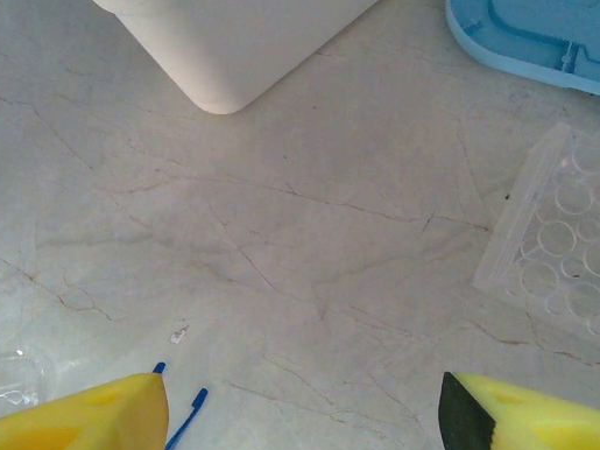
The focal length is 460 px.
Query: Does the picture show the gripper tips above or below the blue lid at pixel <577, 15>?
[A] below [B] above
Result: [A]
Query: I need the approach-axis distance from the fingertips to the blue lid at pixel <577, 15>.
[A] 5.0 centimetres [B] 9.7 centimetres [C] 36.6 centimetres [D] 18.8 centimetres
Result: [D]
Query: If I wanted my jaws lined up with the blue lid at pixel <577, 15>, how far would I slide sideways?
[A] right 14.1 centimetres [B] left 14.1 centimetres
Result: [A]
